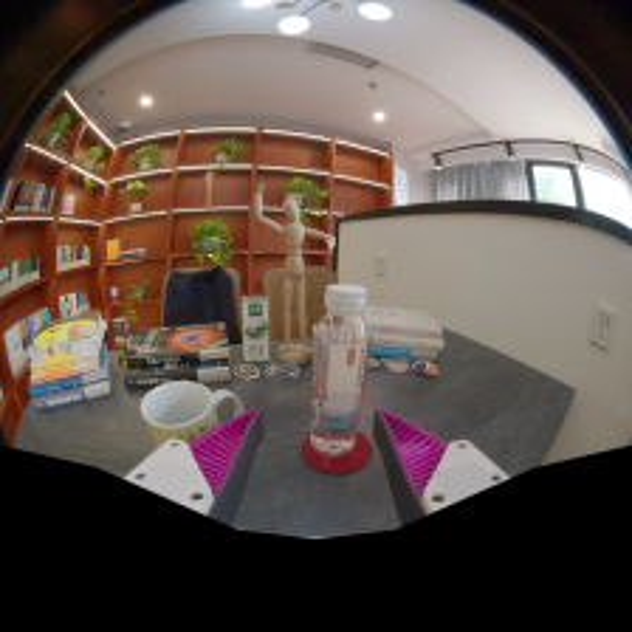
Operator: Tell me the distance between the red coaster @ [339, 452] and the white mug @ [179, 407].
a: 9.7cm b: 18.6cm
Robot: b
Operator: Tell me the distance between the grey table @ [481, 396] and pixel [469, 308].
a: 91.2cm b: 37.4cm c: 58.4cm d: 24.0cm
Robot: b
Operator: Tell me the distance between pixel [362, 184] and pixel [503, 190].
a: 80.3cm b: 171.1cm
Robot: b
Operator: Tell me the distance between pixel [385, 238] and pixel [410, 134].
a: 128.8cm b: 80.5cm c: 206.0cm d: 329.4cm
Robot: c
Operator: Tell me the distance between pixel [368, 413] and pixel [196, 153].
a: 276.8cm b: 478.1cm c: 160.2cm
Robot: a
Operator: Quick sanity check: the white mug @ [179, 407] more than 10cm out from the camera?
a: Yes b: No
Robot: a
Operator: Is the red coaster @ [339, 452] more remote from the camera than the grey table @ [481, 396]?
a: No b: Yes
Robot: a
